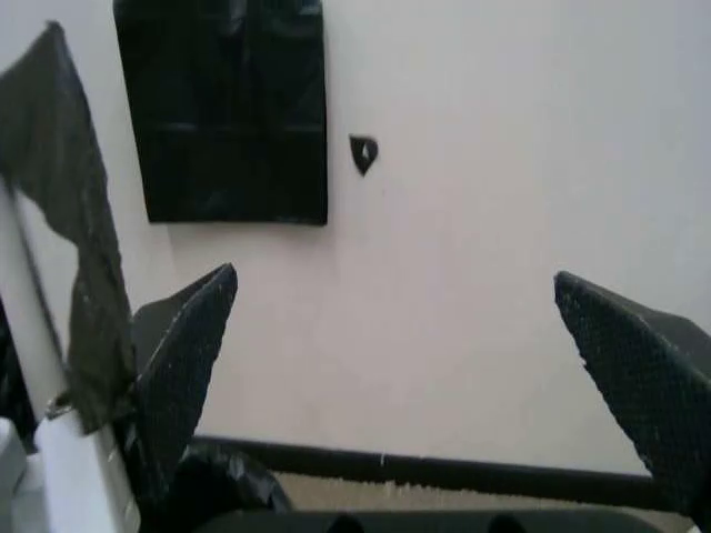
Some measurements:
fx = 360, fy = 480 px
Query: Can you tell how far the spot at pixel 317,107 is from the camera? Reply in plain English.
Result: Maybe 20.9 inches.
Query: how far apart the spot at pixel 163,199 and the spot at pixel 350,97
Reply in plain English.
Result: It comes to 12.9 inches.
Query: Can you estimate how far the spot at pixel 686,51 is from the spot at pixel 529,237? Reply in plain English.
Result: Just about 10.4 inches.
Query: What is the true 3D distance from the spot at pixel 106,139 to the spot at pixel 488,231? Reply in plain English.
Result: That's roughly 25.6 inches.
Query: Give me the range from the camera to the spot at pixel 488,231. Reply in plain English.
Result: Somewhere near 22.5 inches.
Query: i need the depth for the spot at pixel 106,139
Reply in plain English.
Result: That's 23.9 inches.
